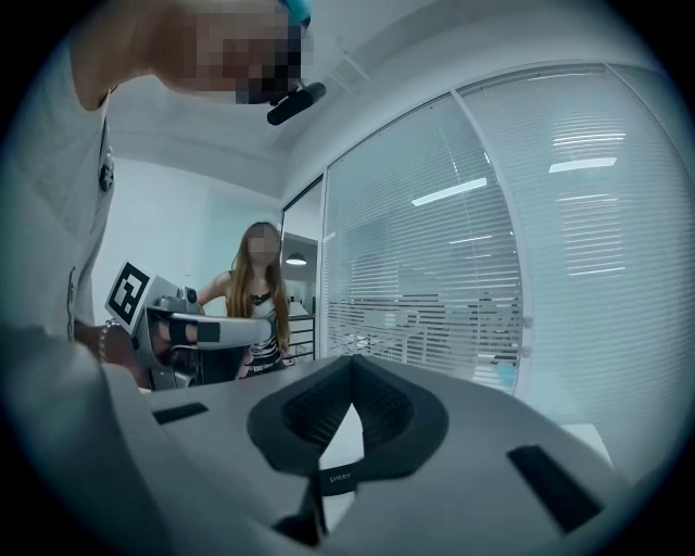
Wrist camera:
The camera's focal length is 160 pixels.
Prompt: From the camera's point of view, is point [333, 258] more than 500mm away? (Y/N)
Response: Y

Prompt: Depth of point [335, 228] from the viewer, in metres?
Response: 1.110m

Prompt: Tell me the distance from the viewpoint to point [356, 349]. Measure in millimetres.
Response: 869mm

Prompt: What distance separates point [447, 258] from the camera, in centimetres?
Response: 58.4cm

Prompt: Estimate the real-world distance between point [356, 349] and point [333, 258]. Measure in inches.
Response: 22.9in

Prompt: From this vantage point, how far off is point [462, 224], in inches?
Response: 21.7in

